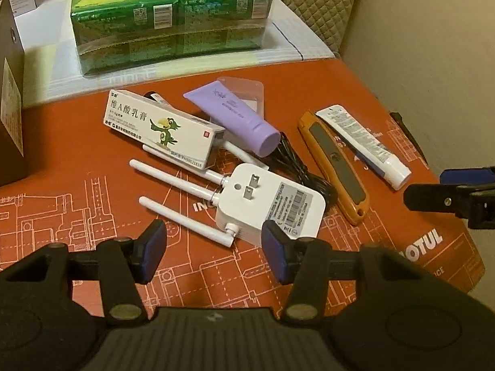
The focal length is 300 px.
If the small white box at x=173, y=132 were shoved to the right across the picture, would it head toward the edge or the middle?
the middle
The small white box at x=173, y=132 would fall on which page of a book spread, right or left, if the image is printed as-is?
left
